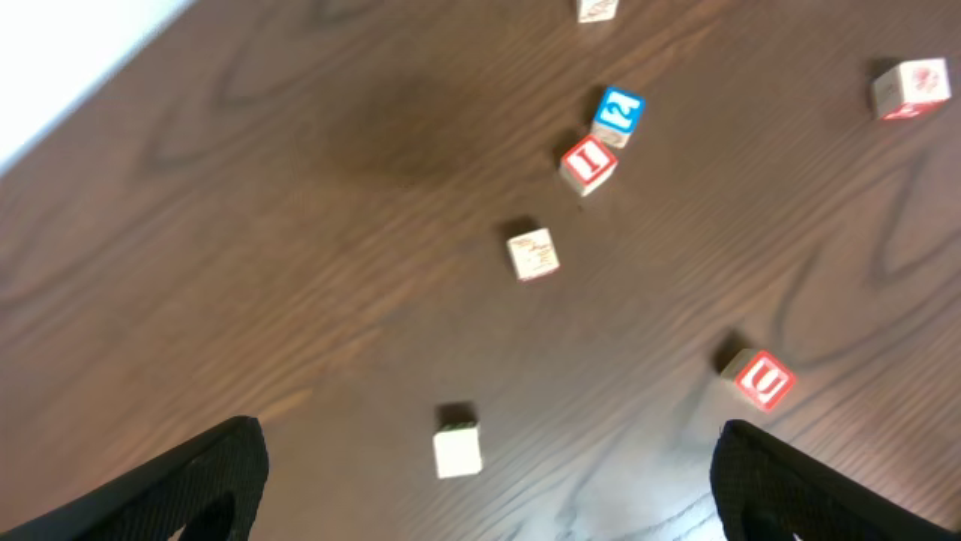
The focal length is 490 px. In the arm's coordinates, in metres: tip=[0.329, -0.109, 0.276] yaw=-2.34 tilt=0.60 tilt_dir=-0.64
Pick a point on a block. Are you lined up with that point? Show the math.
Block: at (912, 89)
Where the gripper would land if lowered straight down: (513, 367)
Gap right in the image ≈ 0.284 m
Gap up in the image ≈ 0.201 m
Image right, in the arm's axes = (cos(yaw), sin(yaw)) = (cos(-2.34), sin(-2.34)) = (-0.696, -0.718)
Image up, in the arm's axes = (-sin(yaw), cos(yaw)) = (0.718, -0.696)
Move = gap right · image right + gap up · image up = 0.284 · (-0.696, -0.718) + 0.201 · (0.718, -0.696) = (-0.053, -0.344) m
New position = tip + move = (0.329, -0.109) + (-0.053, -0.344) = (0.276, -0.453) m
Distance to move = √((-0.053)² + (-0.344)²) = 0.348 m
Lined up (within 0.02 m)? 0.348 ≥ 0.02, so no
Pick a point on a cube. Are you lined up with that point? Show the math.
Cube: at (622, 105)
Where the gripper would land if lowered straight down: (513, 367)
Gap right in the image ≈ 0.082 m
Gap up in the image ≈ 0.195 m
Image right, in the arm's axes = (cos(yaw), sin(yaw)) = (cos(-2.34), sin(-2.34)) = (-0.696, -0.718)
Image up, in the arm's axes = (-sin(yaw), cos(yaw)) = (0.718, -0.696)
Move = gap right · image right + gap up · image up = 0.082 · (-0.696, -0.718) + 0.195 · (0.718, -0.696) = (0.083, -0.195) m
New position = tip + move = (0.329, -0.109) + (0.083, -0.195) = (0.412, -0.304) m
Distance to move = √(0.083² + (-0.195)²) = 0.212 m
Lined up (within 0.02 m)? 0.212 ≥ 0.02, so no
